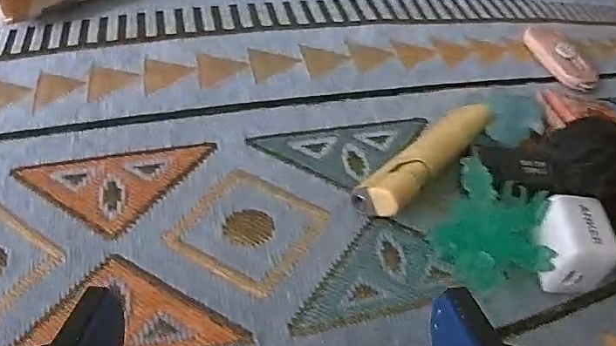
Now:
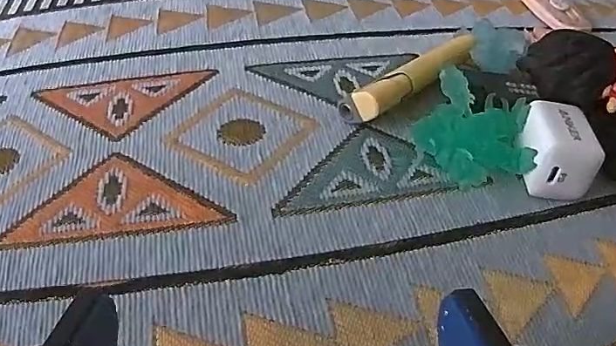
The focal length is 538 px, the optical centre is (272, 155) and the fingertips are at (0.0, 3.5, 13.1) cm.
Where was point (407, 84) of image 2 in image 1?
[424, 173]
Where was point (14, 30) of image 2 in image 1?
out of view
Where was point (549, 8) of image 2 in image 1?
[555, 56]
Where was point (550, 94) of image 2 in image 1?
[571, 188]
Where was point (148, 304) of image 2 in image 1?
out of view
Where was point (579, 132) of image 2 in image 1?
[600, 232]
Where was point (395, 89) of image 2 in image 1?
[413, 182]
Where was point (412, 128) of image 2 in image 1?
[429, 222]
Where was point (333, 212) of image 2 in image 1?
[352, 326]
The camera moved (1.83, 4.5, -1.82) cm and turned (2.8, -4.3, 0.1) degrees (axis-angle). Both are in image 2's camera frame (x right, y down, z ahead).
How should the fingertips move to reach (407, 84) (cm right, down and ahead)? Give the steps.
Same point in image 1: (424, 173)
Lens distortion: small
Without the rotation = (424, 173) rotated by (-2.8, 4.3, -0.1) degrees = (469, 200)
Parallax in y = 200 - 84 = 116 px
Pixels from centre = 200 - 155 = 45 px
Depth = (focal length * move down - pixels from centre * move ahead) / parallax = (538 * 4.5 - 45 * (-1.82)) / 116 = (2421 - (-81.9)) / 116 = 2502.9 / 116 = 21.6 cm
Right of the camera ≈ 5.6 cm
Down from the camera ≈ -2.9 cm
From the fingertips = (right, down, depth) - fingertips = (5.6, -2.9, 21.6) - (0.0, 3.5, 13.1) = (5.6, -6.4, 8.5) cm
Is that point where the fingertips would close? no
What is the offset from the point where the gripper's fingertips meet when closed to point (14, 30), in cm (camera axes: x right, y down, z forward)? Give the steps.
Same point in image 1: out of view, so can't triangulate
Estimated depth ≈ 26.5 cm
Right of the camera ≈ -14.1 cm
Down from the camera ≈ -6.8 cm
From the fingertips = (right, down, depth) - fingertips = (-14.1, -6.8, 26.5) - (0.0, 3.5, 13.1) = (-14.1, -10.3, 13.4) cm
Is that point where the fingertips would close? no
